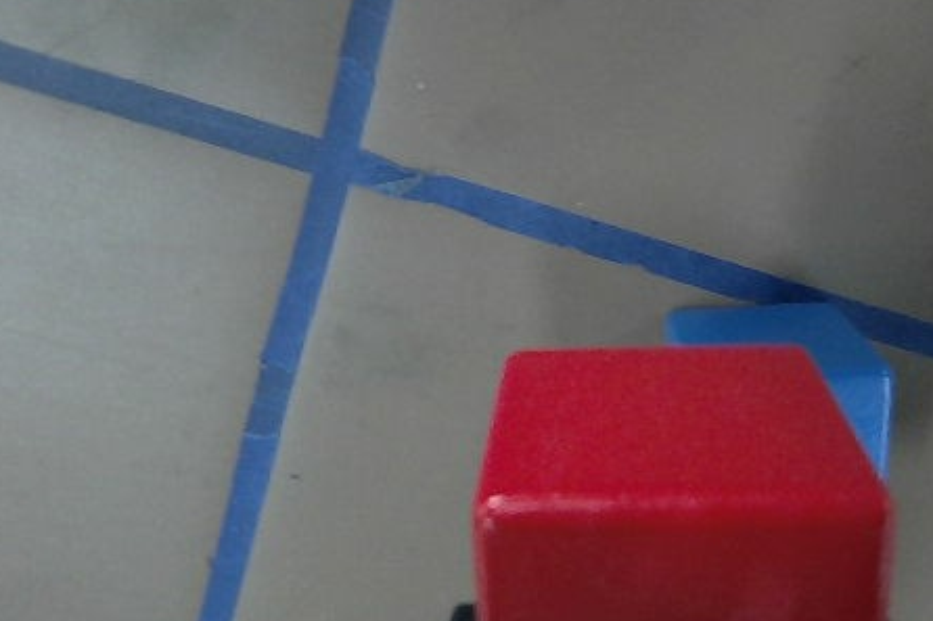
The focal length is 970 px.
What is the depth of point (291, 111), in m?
0.252
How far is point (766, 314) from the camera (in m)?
0.268
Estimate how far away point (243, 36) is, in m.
0.246
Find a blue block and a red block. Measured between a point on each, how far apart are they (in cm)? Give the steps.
Blue block: pixel (846, 356), depth ~ 23.9 cm
Red block: pixel (683, 502), depth ~ 11.9 cm
Difference across the image ~ 5.3 cm
Depth difference = 23.9 - 11.9 = 12.0 cm
Distance = sqrt(difference across the image**2 + depth difference**2) = sqrt(5.3**2 + 12.0**2) = 13.1 cm
